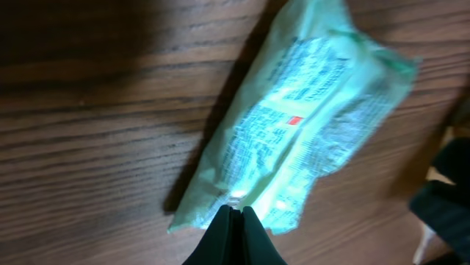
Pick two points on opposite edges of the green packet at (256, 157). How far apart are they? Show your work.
Physical span ≈ 10.7 cm
Edges: (199, 227), (360, 32)
Span in the image = √((360 − 199)² + (227 − 32)²) = 253 px
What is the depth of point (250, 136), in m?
0.10
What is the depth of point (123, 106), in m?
0.09
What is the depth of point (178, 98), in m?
0.10
